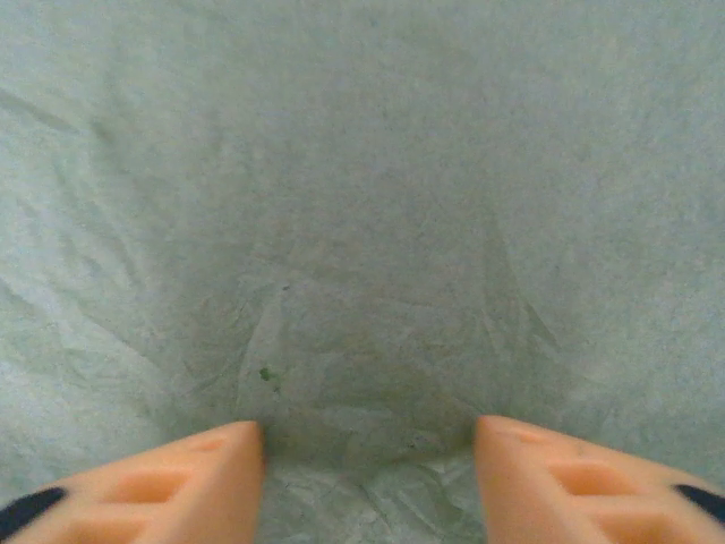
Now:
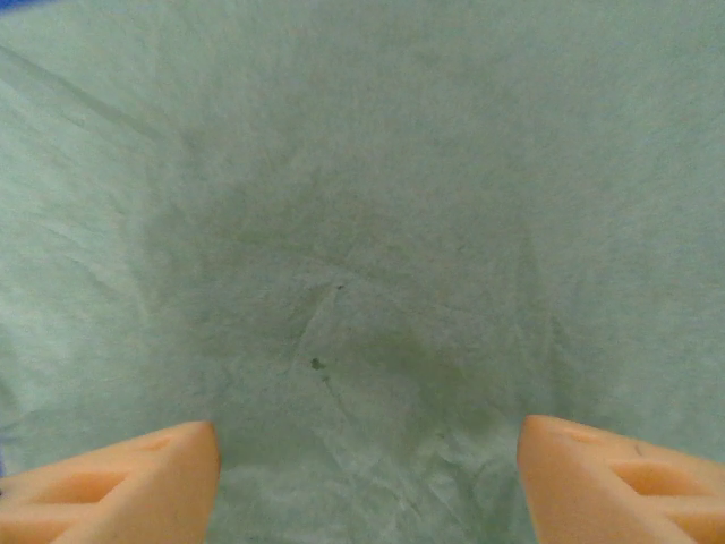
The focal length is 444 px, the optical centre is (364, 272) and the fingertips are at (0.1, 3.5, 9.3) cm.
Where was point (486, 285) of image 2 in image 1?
[449, 275]
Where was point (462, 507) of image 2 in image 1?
[435, 512]
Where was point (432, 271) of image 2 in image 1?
[386, 264]
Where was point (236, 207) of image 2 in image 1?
[165, 204]
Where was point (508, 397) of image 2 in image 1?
[480, 393]
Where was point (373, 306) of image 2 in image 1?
[323, 307]
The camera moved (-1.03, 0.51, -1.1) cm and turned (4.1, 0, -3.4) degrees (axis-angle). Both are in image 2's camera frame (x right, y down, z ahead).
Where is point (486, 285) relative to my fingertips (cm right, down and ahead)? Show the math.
Same point in image 1: (449, 275)
Lens distortion: small
With the camera's turn undone = (449, 275) rotated by (-4.1, 0, 3.4) degrees = (448, 312)
Disparity in x = 448 - 486 = -38 px
Pixels from centre = 448 - 364 = 84 px
Depth = (focal length * move right - pixels from centre * move ahead) / disparity = (444 * (-1.03) - 84 * (-1.1)) / (-38) = (-457.32 - (-92.4)) / (-38) = -364.92 / (-38) = 9.6 cm
Right of the camera = (x - centre x) * depth / focal length = (486 - 364) * 9.6 / 444 = 2.6 cm
Down from the camera = (y - centre y) * depth / focal length = (285 - 272) * 9.6 / 444 = 0.3 cm
From the fingertips = (right, down, depth) - fingertips = (2.6, 0.3, 9.6) - (0.1, 3.5, 9.3) = (2.5, -3.2, 0.3) cm
Is that point where the fingertips would close? no
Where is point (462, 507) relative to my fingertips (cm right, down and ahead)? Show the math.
Same point in image 1: (435, 512)
Lens distortion: small
With the camera's turn undone = (435, 512) rotated by (-4.1, 0, 3.4) degrees = (422, 559)
Disparity in y = 559 - 507 = 52 px
Pixels from centre = 559 - 272 = 287 px
Depth = (focal length * move down - pixels from centre * move ahead) / disparity = (444 * 0.51 - 287 * (-1.1)) / 52 = (226.44 - (-315.7)) / 52 = 542.14 / 52 = 10.4 cm
Right of the camera = (x - centre x) * depth / focal length = (462 - 364) * 10.4 / 444 = 2.3 cm
Down from the camera = (y - centre y) * depth / focal length = (507 - 272) * 10.4 / 444 = 5.5 cm
From the fingertips = (right, down, depth) - fingertips = (2.3, 5.5, 10.4) - (0.1, 3.5, 9.3) = (2.2, 2.0, 1.1) cm
Is that point where the fingertips would close? no
